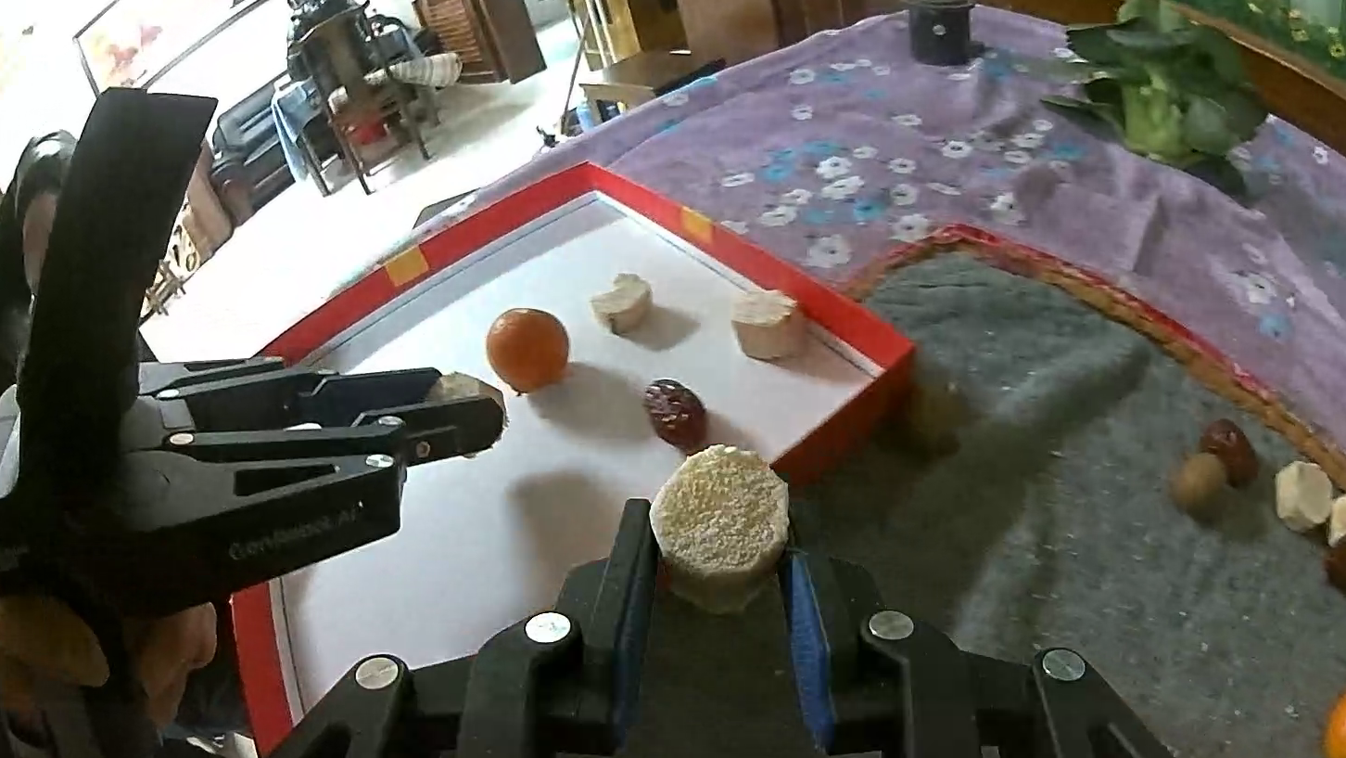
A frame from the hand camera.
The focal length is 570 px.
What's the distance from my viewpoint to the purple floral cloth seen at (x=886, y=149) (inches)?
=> Approximately 13.5 inches
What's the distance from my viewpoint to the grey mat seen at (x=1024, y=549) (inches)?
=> Approximately 6.2 inches
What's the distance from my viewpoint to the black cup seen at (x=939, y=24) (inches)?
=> Approximately 16.2 inches
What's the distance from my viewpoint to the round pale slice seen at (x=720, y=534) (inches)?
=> Approximately 4.0 inches
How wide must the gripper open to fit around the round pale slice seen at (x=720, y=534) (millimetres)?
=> Approximately 26 millimetres
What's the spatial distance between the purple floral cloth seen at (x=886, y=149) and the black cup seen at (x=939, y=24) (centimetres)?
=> Approximately 20.1 centimetres
